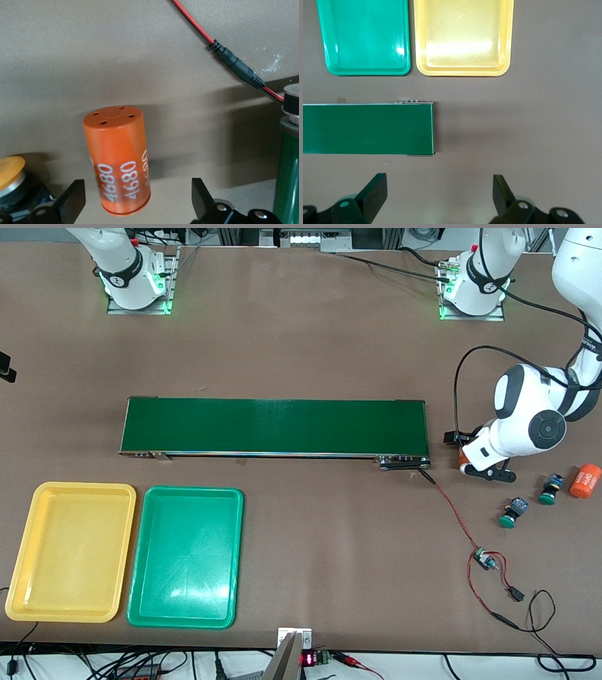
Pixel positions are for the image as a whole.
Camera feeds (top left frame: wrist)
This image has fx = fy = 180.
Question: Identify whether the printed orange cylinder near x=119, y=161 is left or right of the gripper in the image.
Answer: left

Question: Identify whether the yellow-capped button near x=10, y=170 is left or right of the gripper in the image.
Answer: left

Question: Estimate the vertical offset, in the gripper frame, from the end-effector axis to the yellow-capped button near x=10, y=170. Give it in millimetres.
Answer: 18 millimetres up

